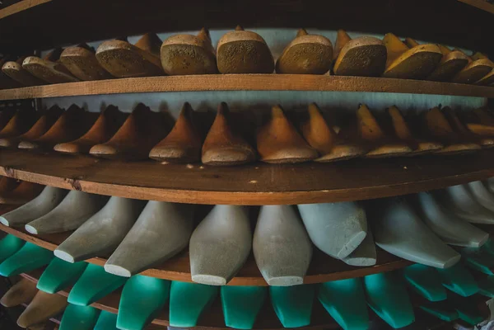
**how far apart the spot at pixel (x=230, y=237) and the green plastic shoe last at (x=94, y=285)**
31.3 cm.

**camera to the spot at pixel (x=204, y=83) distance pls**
55.1 cm.

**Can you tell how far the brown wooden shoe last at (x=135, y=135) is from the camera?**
68.5 cm.

